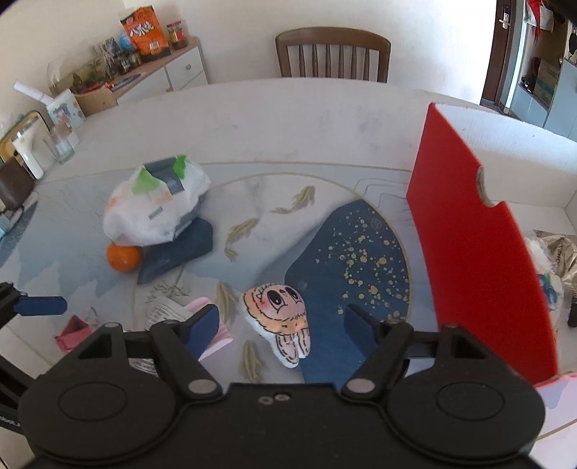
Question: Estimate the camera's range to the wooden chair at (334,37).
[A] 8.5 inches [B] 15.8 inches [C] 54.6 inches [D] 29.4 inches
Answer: [D] 29.4 inches

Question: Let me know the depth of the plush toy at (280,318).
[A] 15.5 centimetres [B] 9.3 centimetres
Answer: [A] 15.5 centimetres

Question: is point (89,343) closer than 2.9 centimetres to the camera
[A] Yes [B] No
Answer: [B] No

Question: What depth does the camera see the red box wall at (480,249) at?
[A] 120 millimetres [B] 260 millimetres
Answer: [A] 120 millimetres

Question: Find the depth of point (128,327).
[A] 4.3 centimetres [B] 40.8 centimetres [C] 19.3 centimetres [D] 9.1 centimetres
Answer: [C] 19.3 centimetres

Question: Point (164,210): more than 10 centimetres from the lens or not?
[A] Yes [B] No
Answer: [A] Yes

